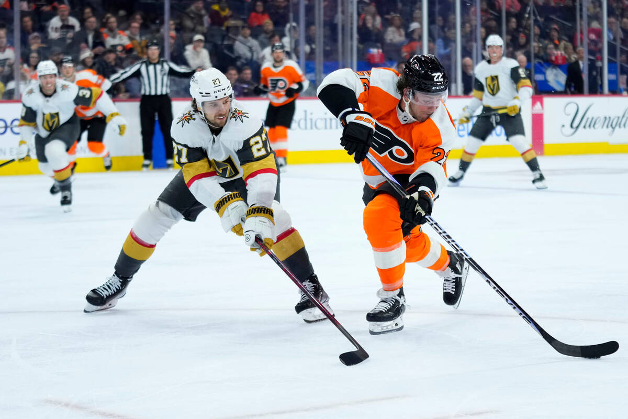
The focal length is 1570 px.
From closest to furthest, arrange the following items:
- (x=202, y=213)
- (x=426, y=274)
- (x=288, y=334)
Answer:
(x=288, y=334)
(x=426, y=274)
(x=202, y=213)

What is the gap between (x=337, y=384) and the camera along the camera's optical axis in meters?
3.95

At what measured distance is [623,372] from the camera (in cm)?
408

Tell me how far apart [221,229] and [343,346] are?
488cm

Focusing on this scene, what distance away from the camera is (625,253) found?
759 cm

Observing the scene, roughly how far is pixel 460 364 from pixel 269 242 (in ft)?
3.05

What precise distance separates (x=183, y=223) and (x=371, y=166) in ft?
15.9

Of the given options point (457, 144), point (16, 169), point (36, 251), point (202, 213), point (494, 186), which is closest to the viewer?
point (36, 251)

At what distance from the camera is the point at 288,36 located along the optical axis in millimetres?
19970

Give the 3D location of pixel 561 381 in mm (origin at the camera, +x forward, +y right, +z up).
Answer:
(3945, 621, -429)

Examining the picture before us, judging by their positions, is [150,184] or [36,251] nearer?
[36,251]

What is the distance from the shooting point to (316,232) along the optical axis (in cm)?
926

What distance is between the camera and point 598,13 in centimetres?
2336

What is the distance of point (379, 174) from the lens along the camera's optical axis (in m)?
5.40

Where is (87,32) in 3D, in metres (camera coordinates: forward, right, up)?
(17.85, -2.57, 2.00)

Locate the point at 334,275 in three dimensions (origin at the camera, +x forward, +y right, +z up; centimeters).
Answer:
(679, 9, -29)

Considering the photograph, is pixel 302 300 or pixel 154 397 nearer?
pixel 154 397

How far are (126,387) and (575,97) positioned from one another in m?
18.4

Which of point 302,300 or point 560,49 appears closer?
point 302,300

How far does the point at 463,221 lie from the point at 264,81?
8321mm

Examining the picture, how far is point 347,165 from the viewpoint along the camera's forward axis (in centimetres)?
1893

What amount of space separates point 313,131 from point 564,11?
18.3 feet

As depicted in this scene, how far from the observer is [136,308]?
19.0ft
